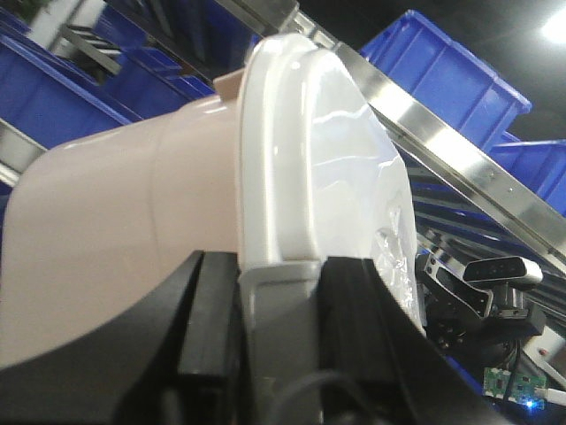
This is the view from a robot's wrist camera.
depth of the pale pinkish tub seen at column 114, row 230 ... 15cm
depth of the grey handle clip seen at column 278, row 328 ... 10cm
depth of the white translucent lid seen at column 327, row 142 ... 13cm
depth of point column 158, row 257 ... 14cm
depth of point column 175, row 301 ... 9cm
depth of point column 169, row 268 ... 14cm
